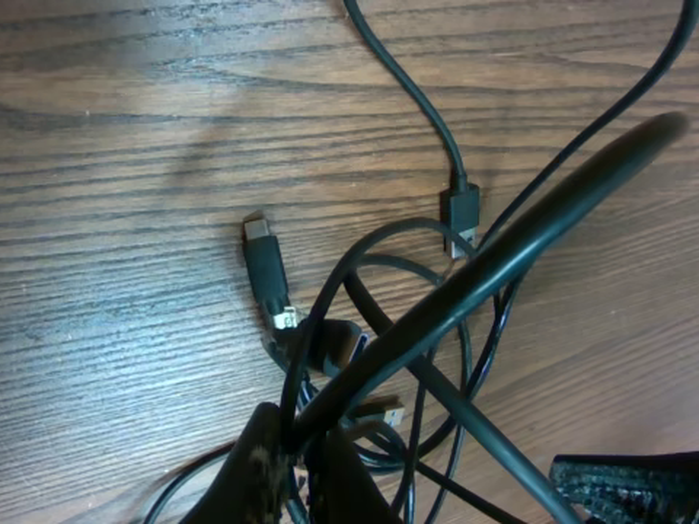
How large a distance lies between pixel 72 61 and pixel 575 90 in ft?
0.62

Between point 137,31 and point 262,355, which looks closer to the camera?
point 137,31

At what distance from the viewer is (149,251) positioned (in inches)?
6.00

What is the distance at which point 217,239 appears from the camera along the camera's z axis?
0.16 m

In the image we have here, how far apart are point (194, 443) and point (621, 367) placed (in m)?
0.28

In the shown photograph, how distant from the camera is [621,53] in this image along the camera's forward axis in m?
0.21

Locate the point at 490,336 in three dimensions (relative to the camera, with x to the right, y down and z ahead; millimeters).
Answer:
(70, 38, 244)

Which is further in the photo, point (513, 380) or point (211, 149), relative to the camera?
point (513, 380)

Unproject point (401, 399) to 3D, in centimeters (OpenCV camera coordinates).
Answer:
(2.6, 7.0, 24.4)

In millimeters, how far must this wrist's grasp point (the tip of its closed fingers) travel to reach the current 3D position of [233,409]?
115

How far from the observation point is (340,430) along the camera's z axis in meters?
0.08

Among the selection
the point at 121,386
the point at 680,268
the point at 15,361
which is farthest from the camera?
the point at 680,268

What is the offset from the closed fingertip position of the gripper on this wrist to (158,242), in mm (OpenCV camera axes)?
(-54, -40, 58)

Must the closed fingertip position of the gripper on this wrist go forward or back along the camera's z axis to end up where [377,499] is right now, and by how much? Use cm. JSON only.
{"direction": "back", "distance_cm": 3.4}

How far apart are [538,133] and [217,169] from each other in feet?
0.44

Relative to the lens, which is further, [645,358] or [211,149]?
[645,358]

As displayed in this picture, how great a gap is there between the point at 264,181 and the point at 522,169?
0.378 ft

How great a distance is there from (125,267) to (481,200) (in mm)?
145

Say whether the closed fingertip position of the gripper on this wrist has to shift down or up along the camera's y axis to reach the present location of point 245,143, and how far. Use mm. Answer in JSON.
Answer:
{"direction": "up", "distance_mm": 73}

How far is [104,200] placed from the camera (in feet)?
0.46

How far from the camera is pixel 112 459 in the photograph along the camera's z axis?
18.1 cm

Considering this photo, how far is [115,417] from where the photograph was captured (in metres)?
0.17

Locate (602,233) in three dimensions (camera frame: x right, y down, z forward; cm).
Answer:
(12.9, -1.5, 25.5)

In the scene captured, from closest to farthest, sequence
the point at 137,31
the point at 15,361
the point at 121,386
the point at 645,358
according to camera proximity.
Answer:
1. the point at 137,31
2. the point at 15,361
3. the point at 121,386
4. the point at 645,358

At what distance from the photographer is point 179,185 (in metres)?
0.15

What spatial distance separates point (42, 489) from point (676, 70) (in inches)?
12.70

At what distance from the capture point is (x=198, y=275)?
16.4 centimetres
